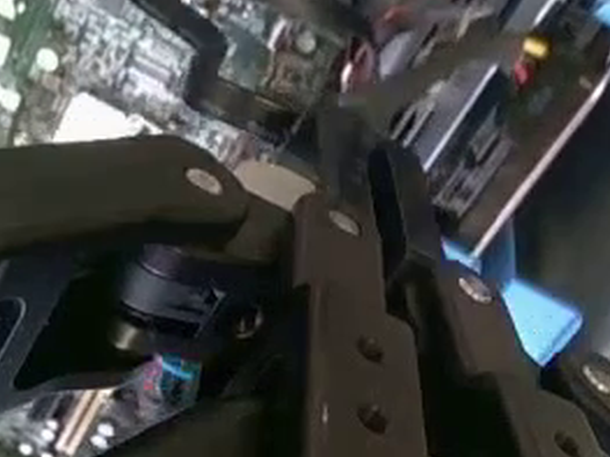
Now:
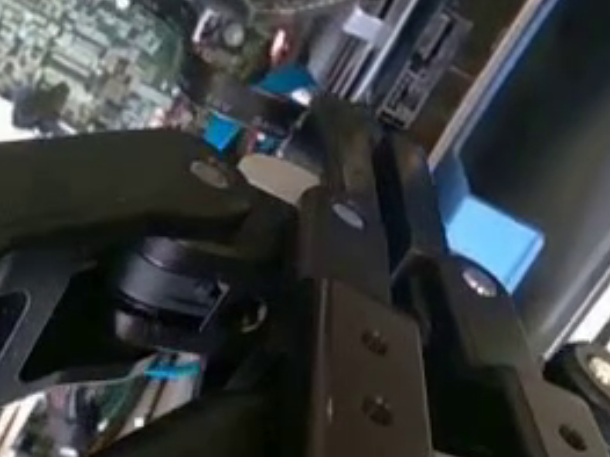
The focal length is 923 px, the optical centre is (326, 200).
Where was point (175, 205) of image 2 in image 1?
on the gripper
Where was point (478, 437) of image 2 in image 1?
on the gripper
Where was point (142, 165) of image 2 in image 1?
on the gripper
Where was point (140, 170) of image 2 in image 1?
on the gripper
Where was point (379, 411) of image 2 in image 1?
on the gripper
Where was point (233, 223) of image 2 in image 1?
on the gripper
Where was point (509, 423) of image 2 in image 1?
on the gripper
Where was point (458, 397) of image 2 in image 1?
on the gripper
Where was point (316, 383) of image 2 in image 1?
on the gripper
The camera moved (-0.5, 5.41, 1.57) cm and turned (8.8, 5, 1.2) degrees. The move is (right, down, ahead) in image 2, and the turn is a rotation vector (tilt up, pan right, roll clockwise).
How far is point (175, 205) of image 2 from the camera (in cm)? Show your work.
Match in image 1: it moves with the camera, so can't triangulate
Depth by eye ≈ 10.6 cm
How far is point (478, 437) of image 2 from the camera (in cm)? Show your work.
Match in image 1: it moves with the camera, so can't triangulate
Depth by eye ≈ 10.3 cm
